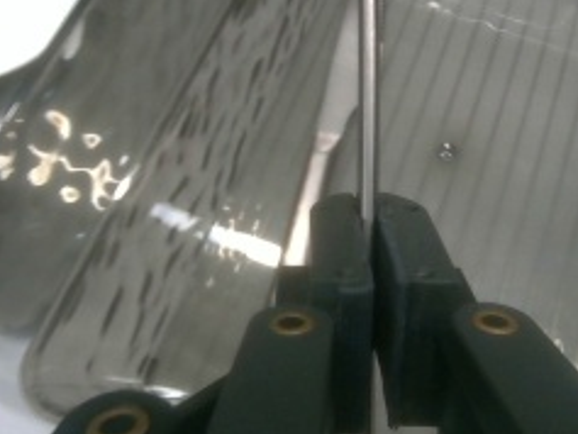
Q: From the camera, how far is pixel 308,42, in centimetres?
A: 23.1 centimetres
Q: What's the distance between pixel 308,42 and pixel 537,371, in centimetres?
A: 19.6 centimetres
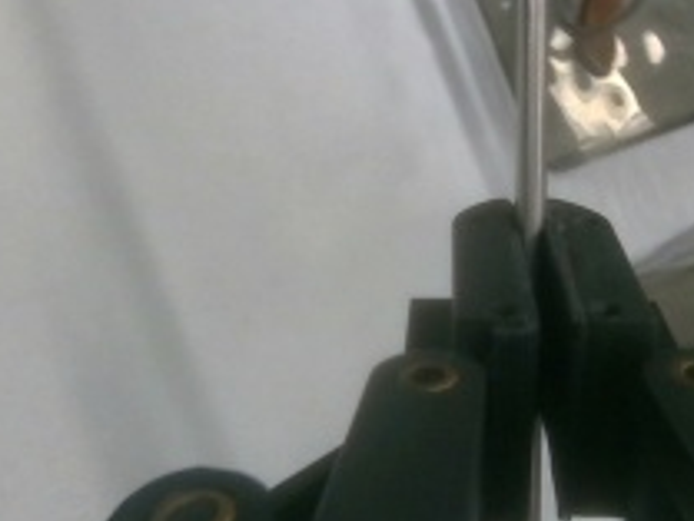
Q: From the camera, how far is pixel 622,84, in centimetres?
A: 18.6 centimetres
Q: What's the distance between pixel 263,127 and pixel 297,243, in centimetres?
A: 3.0 centimetres
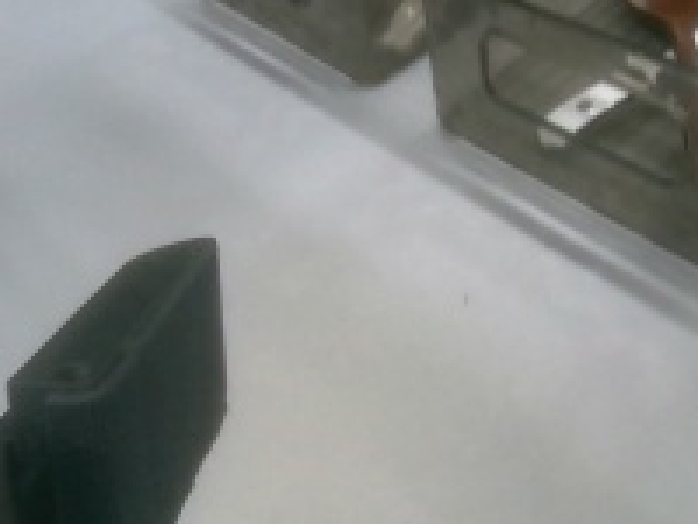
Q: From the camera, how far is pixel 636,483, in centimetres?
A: 20.9 centimetres
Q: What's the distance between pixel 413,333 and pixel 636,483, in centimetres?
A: 8.4 centimetres
